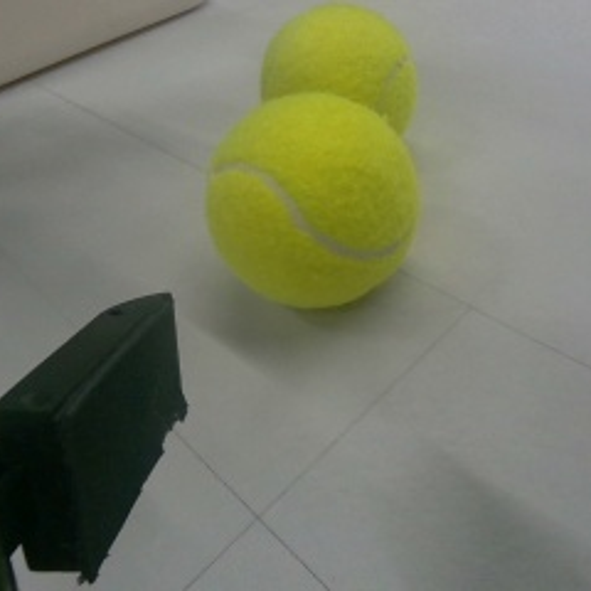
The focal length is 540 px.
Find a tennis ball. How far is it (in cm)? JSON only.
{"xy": [313, 195], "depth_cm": 14.0}
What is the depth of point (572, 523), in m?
0.125
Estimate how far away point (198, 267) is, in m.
0.207
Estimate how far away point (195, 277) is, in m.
0.203
